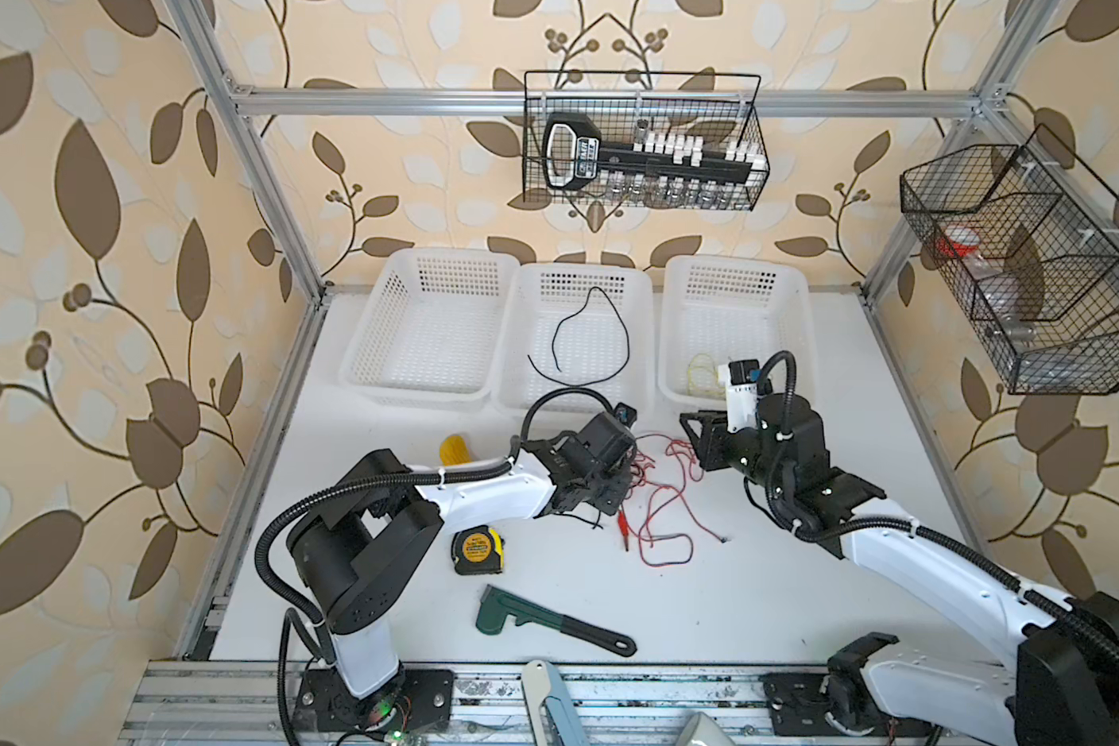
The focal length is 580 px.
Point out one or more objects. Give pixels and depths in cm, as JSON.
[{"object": "yellow cable", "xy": [688, 366], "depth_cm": 108.0}, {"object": "red cable", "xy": [679, 490], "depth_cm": 93.8}, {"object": "red item in wire basket", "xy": [956, 241], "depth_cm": 82.0}, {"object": "green black pipe wrench", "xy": [495, 605], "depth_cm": 81.9}, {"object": "yellow black tape measure", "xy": [476, 549], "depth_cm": 85.4}, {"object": "yellow corn cob toy", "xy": [453, 449], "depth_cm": 94.7}]
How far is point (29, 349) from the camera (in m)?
0.607
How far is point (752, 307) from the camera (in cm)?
116.6
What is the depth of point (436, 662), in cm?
79.2
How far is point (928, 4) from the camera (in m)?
0.834
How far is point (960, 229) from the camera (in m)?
0.886
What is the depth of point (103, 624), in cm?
71.6
